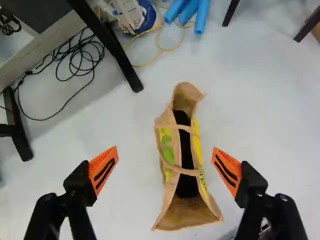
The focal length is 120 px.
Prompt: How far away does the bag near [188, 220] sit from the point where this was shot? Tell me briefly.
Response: From the viewpoint of this photo, the bag near [188, 220] is 0.370 m away.

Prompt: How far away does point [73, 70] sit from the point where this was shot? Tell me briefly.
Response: From the viewpoint of this photo, point [73, 70] is 0.820 m away.

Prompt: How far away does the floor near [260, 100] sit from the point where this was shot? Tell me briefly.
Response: From the viewpoint of this photo, the floor near [260, 100] is 0.660 m away.

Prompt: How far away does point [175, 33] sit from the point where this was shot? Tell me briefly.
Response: From the viewpoint of this photo, point [175, 33] is 0.752 m away.

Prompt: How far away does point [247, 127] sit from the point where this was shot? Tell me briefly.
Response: From the viewpoint of this photo, point [247, 127] is 0.655 m away.

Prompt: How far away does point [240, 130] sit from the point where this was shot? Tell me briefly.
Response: From the viewpoint of this photo, point [240, 130] is 0.657 m away.

